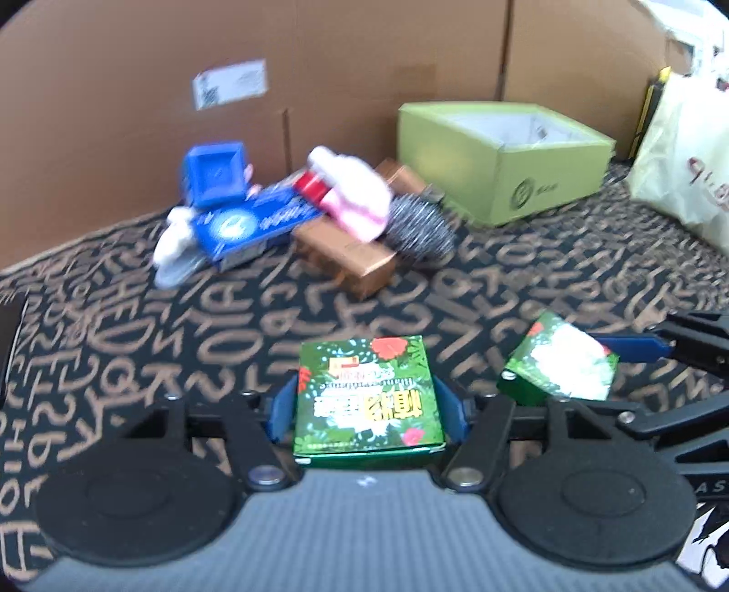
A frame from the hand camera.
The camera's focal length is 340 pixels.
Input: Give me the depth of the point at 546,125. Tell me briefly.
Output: Somewhere near 45.6 cm.
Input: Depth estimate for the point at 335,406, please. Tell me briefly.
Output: Estimated at 13.1 cm.
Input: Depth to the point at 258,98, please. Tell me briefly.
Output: It's roughly 33.1 cm from the lens.
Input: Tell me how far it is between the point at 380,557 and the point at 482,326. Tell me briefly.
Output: Estimated: 20.2 cm.
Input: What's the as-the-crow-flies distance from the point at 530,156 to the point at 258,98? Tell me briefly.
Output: It's about 30.5 cm.
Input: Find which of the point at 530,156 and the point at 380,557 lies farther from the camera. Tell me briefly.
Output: I think the point at 530,156.
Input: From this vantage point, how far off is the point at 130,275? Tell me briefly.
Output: Around 25.9 cm.
